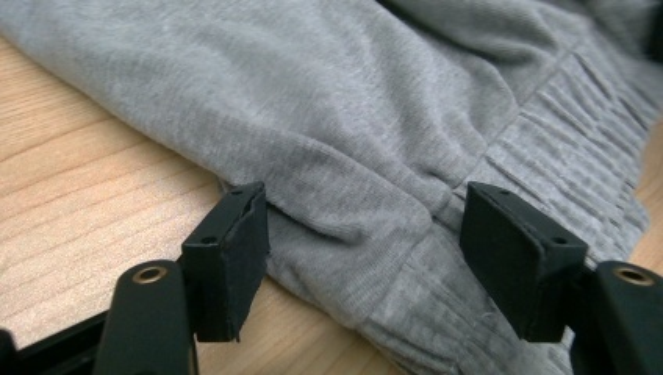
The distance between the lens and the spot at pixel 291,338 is 0.099 m.
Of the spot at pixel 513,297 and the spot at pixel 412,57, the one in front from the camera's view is the spot at pixel 513,297.
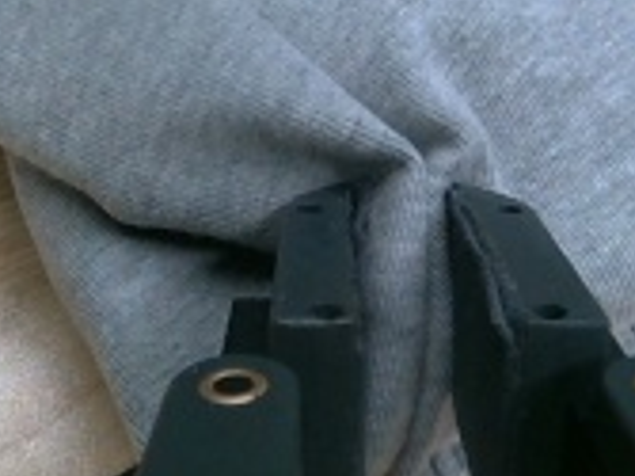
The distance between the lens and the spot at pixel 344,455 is 0.076 m.
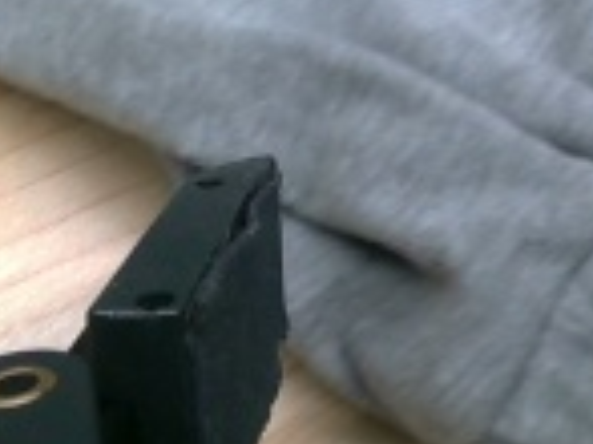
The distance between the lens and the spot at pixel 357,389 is 0.119 m.
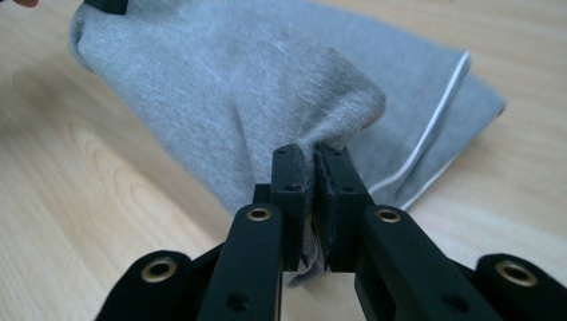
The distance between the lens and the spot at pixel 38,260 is 0.170 m.
